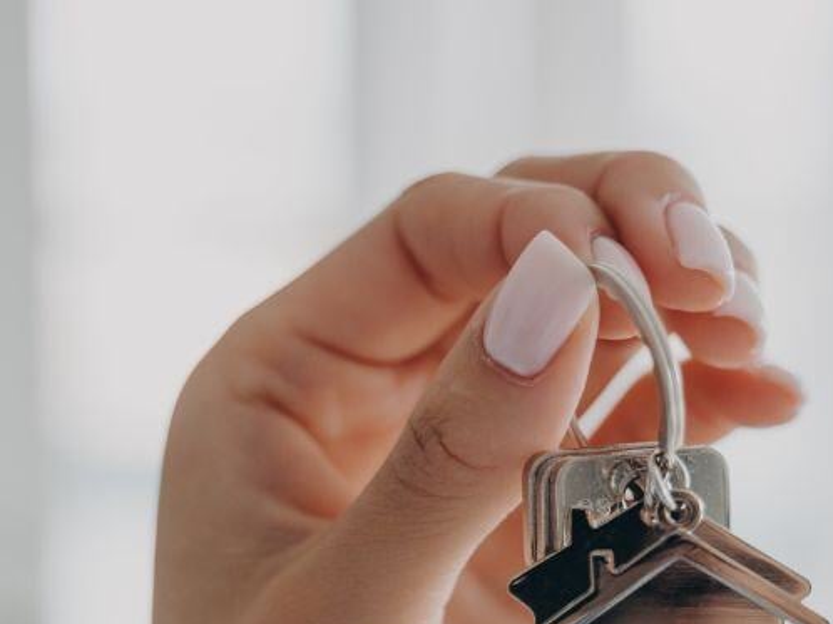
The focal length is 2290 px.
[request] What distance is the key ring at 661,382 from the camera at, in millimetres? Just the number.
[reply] 294
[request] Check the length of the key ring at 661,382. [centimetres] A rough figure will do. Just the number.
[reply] 3
